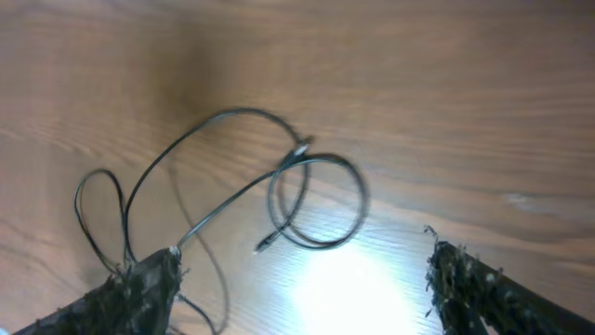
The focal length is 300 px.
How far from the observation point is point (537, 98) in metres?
0.236

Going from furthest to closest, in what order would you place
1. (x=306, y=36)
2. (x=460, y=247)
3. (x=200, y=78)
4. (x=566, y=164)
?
(x=200, y=78) > (x=306, y=36) > (x=460, y=247) > (x=566, y=164)

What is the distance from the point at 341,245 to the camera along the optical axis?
1.035ft

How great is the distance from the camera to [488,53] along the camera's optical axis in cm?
24.7

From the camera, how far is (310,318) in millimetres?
338

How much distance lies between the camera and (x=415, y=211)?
0.282 m

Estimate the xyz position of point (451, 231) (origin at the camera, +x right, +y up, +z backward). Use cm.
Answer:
(14.1, -5.9, -26.9)

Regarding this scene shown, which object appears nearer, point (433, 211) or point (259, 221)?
point (433, 211)

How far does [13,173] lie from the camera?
0.607 metres

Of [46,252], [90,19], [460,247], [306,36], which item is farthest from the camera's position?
[46,252]

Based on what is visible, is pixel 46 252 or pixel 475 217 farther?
pixel 46 252

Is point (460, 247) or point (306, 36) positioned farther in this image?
point (306, 36)

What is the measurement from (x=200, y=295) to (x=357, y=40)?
372 millimetres

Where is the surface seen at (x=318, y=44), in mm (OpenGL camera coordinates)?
(25, 125, -310)

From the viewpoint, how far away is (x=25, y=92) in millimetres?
565

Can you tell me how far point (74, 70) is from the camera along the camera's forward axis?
49.3 cm

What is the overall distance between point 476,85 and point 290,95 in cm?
17.5

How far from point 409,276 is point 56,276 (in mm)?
636

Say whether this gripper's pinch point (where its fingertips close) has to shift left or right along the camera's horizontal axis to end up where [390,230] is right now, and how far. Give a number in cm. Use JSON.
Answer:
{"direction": "right", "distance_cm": 9.3}

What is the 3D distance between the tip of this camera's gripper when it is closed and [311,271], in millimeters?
252

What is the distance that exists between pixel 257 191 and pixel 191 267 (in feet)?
0.515

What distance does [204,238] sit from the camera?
1.303 feet

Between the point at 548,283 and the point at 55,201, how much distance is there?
71.4cm

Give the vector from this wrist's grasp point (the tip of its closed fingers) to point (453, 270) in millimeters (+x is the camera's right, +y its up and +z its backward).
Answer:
(44, 6, 12)

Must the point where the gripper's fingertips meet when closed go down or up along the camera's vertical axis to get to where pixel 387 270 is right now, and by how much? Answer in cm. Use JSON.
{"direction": "down", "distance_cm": 6.8}

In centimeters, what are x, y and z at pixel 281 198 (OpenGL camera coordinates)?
(-1.5, -3.7, -34.3)

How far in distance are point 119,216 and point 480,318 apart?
20.10 inches
